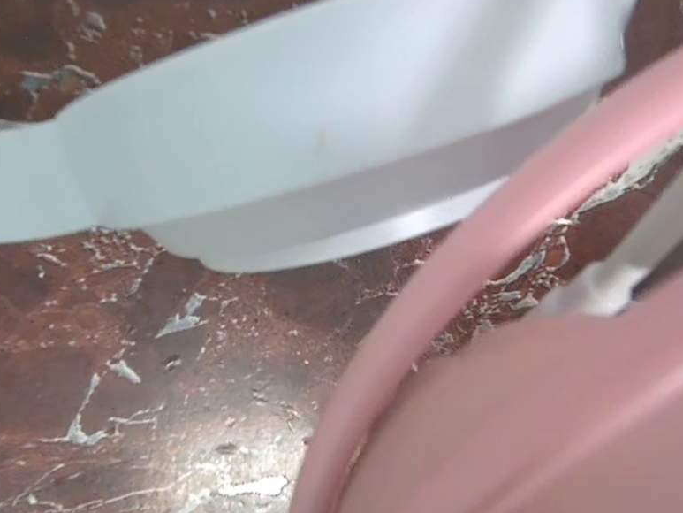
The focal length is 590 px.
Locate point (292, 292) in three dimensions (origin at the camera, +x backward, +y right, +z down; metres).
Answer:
(-0.173, -0.015, 0.010)

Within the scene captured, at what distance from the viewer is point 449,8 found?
69 mm

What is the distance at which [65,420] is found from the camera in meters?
0.167

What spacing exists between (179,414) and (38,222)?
89 mm

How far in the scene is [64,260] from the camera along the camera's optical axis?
0.157 meters

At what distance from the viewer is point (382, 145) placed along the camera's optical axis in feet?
0.242

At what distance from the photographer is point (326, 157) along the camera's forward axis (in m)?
0.075

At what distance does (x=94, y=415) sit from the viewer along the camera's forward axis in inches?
6.62

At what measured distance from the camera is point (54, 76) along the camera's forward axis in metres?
0.146

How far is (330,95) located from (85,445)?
14.1 centimetres

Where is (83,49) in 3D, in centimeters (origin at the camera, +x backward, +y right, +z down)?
(-14.7, -6.6, -4.9)

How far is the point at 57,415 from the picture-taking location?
0.544 feet

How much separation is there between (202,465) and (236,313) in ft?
0.151

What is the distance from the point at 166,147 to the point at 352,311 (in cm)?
10.8

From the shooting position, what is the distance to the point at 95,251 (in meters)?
0.158

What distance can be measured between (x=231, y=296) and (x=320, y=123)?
10.4 cm

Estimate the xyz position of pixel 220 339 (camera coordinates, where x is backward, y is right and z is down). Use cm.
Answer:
(-17.2, -3.6, 2.2)
